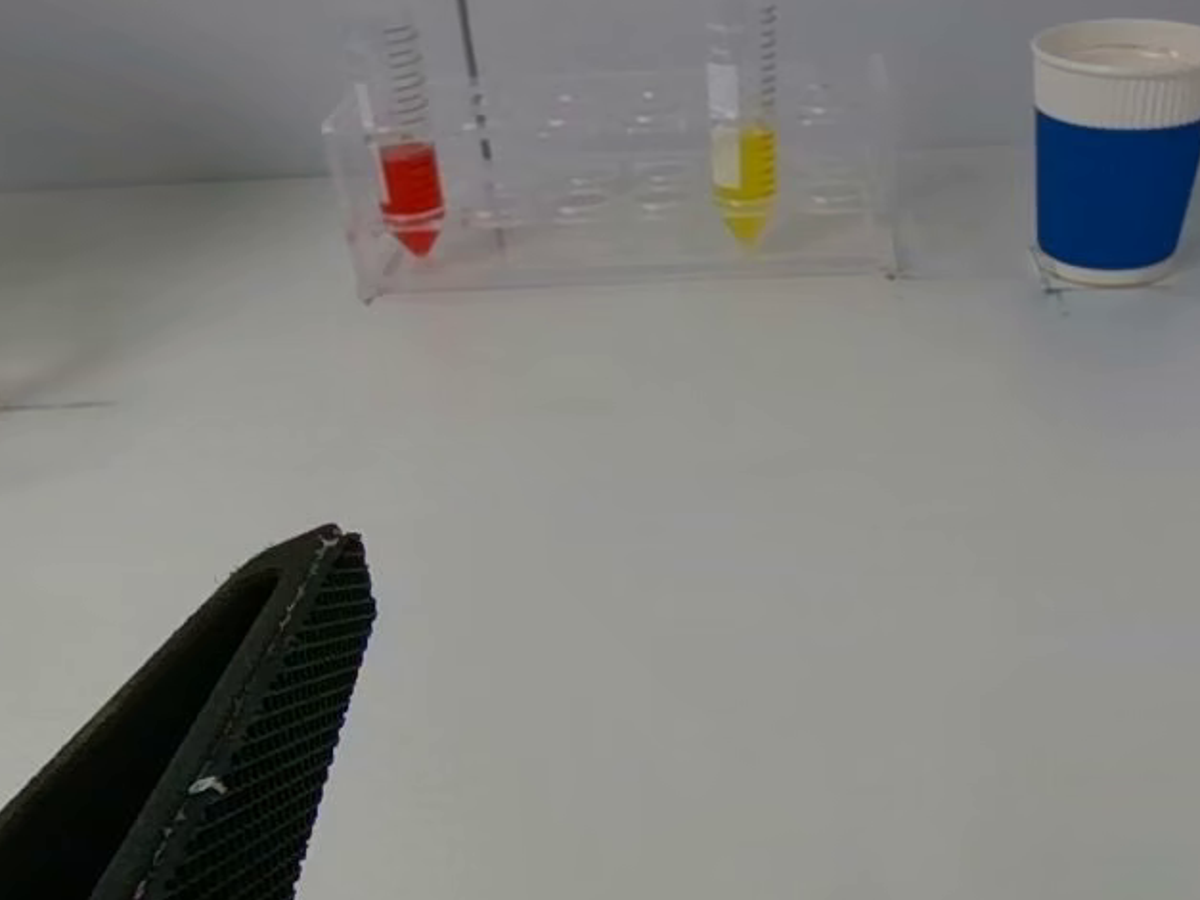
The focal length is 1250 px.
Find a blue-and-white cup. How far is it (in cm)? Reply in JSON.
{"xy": [1130, 75], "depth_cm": 46.3}
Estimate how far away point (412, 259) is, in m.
0.561
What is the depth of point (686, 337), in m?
0.504
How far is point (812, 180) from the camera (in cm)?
59.8
